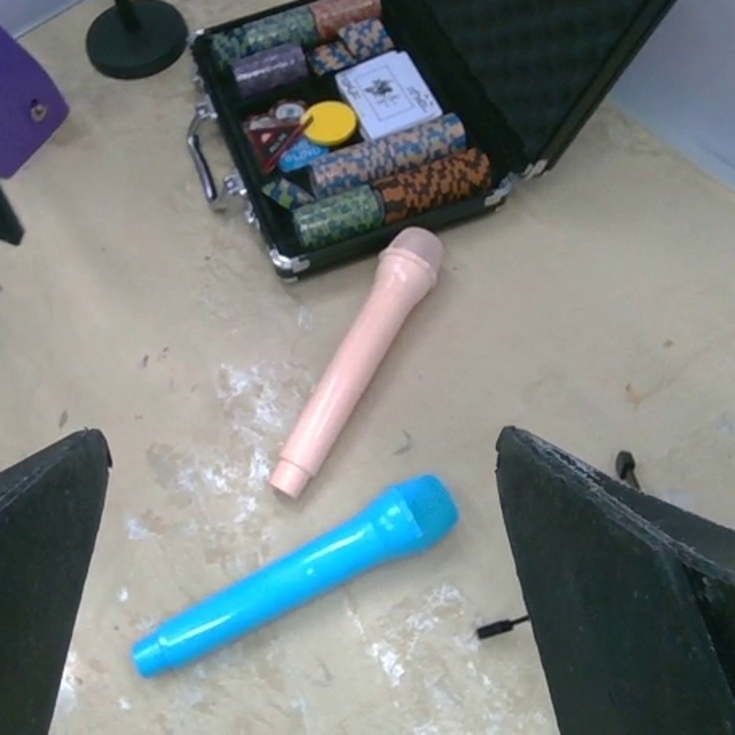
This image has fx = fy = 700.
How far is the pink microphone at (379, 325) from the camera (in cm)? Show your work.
Physical span ≈ 23.0 cm
Opposite edges: (293, 496), (427, 231)
Apparent span = √((427 − 293)² + (496 − 231)²) = 297 px
Depth = focal length × physical span / apparent span = 700 × 23.0 / 297 = 54.2 cm
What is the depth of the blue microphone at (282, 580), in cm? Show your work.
Physical span ≈ 23.0 cm
Opposite edges: (134, 655), (450, 497)
Apparent span = √((450 − 134)² + (655 − 497)²) = 353 px
Depth = focal length × physical span / apparent span = 700 × 23.0 / 353 = 45.6 cm
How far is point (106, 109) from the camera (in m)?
0.705
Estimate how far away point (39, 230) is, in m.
0.646
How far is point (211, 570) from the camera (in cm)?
49.6
